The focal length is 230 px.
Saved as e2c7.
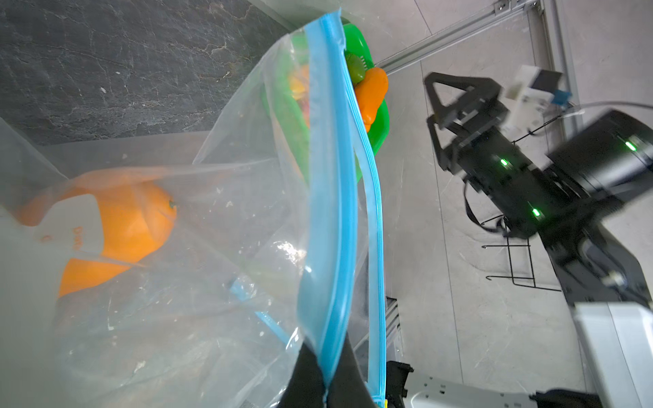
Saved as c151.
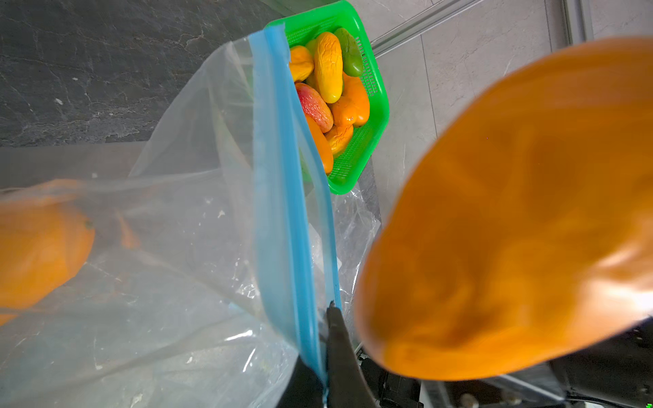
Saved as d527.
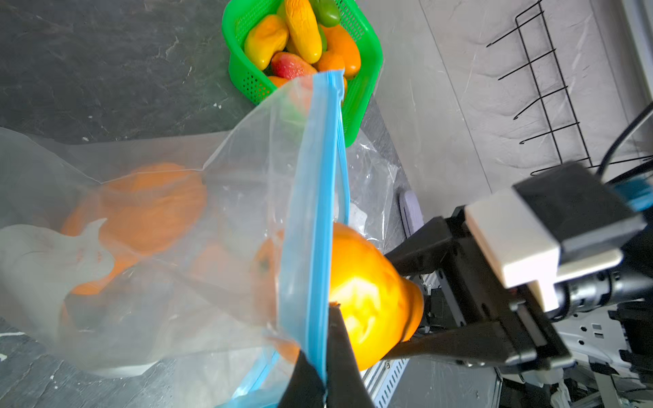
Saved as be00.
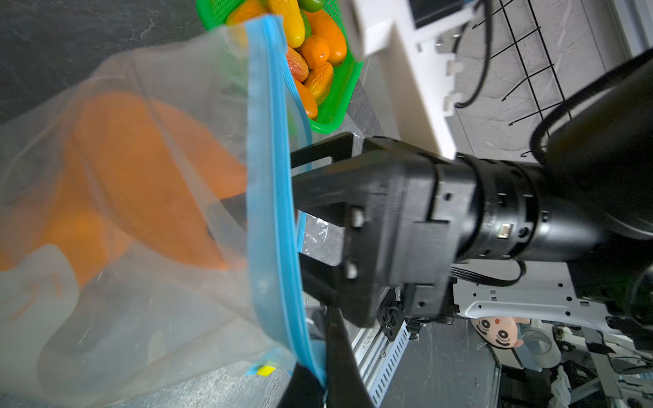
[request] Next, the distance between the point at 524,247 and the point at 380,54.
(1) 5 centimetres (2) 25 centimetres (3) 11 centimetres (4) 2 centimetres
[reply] (3)
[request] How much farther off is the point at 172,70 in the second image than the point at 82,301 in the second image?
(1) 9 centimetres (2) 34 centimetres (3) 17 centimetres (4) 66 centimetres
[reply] (1)
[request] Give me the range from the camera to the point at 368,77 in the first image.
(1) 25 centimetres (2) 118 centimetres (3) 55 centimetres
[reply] (3)
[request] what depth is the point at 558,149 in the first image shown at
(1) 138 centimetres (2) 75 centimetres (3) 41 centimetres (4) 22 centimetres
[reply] (4)
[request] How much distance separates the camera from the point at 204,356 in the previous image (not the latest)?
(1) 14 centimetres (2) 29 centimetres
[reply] (2)
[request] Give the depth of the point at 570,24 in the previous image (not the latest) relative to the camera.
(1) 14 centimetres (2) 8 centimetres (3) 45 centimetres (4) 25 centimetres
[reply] (3)
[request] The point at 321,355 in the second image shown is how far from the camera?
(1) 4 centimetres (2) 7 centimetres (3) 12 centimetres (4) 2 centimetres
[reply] (2)
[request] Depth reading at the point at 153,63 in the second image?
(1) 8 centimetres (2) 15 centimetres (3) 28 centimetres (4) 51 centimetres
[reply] (3)
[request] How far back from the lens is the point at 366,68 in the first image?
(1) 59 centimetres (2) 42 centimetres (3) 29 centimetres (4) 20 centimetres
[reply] (1)
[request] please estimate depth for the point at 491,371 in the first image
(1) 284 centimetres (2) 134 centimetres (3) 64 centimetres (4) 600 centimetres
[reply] (3)
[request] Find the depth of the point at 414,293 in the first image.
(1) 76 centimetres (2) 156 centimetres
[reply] (1)
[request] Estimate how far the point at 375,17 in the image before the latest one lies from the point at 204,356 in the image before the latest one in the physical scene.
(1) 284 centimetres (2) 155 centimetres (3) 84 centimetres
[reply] (3)
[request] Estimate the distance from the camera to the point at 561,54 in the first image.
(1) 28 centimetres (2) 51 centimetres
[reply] (2)
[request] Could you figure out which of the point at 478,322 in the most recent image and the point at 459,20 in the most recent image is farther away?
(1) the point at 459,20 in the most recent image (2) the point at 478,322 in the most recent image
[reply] (2)
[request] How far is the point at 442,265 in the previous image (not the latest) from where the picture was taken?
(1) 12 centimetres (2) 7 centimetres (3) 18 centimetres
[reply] (3)
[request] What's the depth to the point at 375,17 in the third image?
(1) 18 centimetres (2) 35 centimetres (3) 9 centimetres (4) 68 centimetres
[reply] (4)
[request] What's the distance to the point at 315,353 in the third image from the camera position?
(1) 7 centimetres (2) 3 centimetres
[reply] (1)
